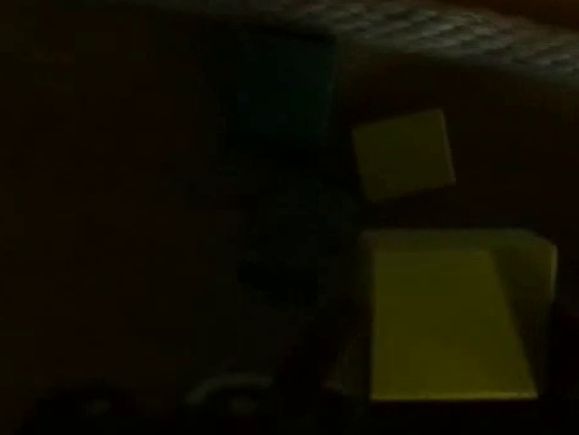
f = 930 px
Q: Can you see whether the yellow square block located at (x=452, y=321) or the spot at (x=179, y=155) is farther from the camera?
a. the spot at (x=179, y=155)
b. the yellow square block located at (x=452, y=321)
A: a
